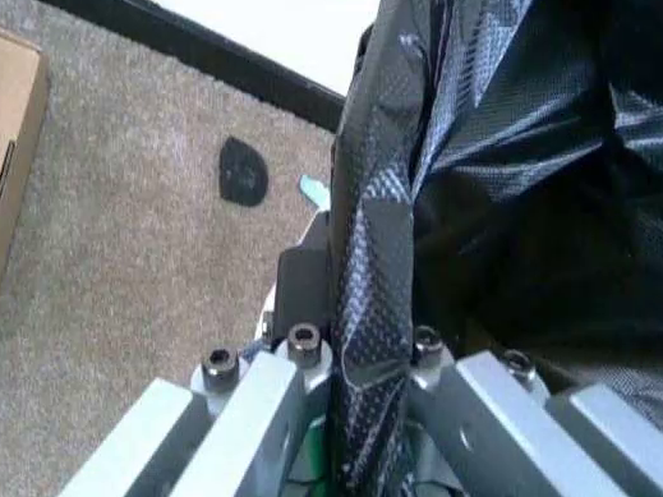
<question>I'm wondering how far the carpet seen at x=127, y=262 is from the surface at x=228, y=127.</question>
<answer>16.7 cm</answer>
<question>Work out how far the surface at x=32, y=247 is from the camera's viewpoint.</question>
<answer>35.1 cm</answer>
